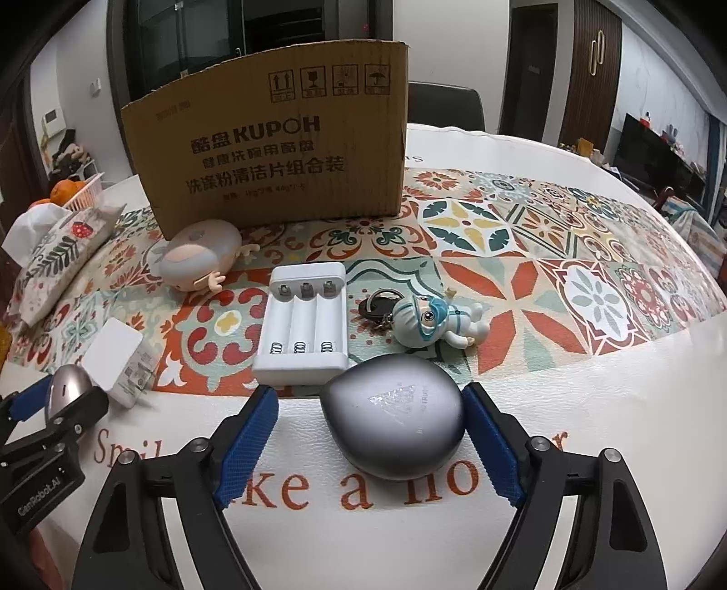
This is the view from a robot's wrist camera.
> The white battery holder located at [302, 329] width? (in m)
For the white battery holder located at [302, 329], the width is 0.048m.
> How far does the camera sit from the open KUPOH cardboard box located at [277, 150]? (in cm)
The distance from the camera to the open KUPOH cardboard box located at [277, 150] is 17.4cm.
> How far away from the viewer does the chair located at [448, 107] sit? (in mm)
Seen from the camera, the chair located at [448, 107] lies at a depth of 602mm.
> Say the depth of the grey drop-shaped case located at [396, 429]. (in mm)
In this image, the depth of the grey drop-shaped case located at [396, 429] is roughly 95mm.
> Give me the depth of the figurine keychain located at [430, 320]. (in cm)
The estimated depth of the figurine keychain located at [430, 320] from the camera is 13.0cm.
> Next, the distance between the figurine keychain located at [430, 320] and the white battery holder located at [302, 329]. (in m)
The Euclidean distance from the figurine keychain located at [430, 320] to the white battery holder located at [302, 329] measures 0.066m.
